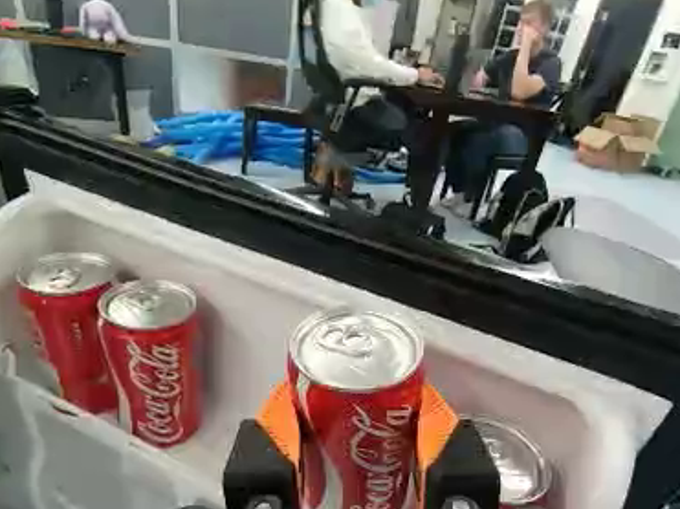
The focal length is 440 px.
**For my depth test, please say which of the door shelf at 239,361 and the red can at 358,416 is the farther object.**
The door shelf

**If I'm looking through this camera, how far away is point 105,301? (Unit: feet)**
0.8 feet

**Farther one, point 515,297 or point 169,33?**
Point 169,33

